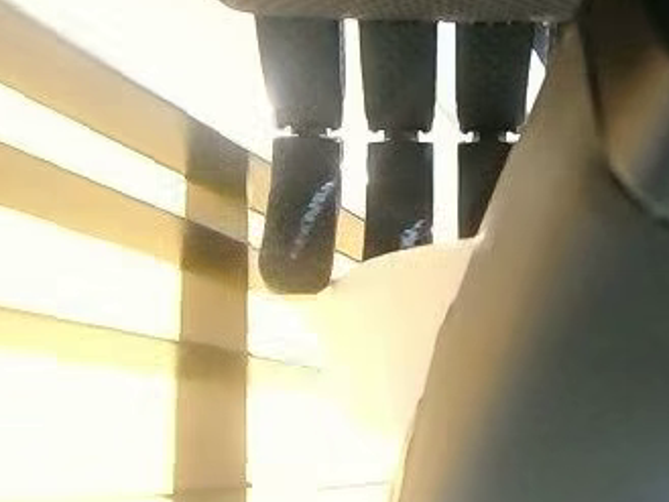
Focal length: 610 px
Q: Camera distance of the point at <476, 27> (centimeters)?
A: 11.3cm
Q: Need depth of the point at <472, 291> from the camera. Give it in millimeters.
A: 69mm
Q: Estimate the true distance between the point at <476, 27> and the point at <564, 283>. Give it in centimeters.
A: 7.1cm
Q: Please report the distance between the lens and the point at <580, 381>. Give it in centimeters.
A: 6.5cm
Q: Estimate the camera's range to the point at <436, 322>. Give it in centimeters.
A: 8.9cm
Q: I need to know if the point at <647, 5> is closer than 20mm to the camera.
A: no
